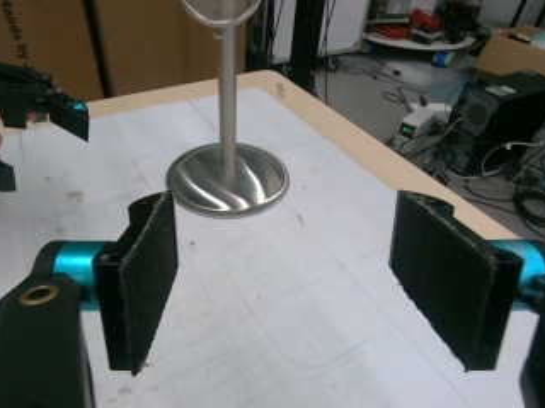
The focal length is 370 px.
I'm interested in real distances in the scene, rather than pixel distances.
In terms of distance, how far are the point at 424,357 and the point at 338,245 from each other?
12.5 centimetres

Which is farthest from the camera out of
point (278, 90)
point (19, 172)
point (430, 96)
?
point (430, 96)

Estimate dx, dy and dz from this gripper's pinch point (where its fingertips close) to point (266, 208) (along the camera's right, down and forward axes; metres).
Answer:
(-0.008, -0.002, 0.297)

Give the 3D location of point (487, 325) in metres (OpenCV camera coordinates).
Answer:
(0.040, 0.023, 0.072)

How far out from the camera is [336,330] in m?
0.303

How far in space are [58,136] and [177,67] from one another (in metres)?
1.507

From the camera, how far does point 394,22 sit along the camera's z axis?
2626mm

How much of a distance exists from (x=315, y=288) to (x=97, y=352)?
7.31 inches

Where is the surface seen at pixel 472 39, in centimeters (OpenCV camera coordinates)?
(141.5, -116.8, 271.4)

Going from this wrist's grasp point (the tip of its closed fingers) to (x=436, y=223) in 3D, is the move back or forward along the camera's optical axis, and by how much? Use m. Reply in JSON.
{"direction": "back", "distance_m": 0.029}

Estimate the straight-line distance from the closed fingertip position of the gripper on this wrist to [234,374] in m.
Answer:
0.198

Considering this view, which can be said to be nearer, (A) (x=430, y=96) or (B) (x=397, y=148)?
(B) (x=397, y=148)

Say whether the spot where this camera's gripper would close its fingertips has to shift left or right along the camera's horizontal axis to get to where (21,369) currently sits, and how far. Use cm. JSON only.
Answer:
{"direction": "left", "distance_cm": 3.3}

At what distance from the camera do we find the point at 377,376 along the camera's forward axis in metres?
0.276

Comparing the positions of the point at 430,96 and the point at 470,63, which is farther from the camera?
the point at 470,63

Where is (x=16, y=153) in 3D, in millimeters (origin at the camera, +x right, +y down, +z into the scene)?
(-333, -65, 456)

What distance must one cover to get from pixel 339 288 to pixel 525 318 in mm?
154

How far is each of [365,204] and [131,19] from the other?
1.617 metres

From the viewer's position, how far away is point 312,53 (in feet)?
4.756

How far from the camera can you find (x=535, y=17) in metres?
2.675

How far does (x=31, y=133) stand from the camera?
0.495 metres

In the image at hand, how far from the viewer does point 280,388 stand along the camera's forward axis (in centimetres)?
26.4

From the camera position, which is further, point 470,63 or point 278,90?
point 470,63

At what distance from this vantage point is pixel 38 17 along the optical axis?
1.503 m

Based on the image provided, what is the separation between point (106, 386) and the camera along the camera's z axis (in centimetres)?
25.4

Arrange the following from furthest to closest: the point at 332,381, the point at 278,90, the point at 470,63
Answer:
the point at 470,63, the point at 278,90, the point at 332,381

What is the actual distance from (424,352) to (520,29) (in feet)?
9.370
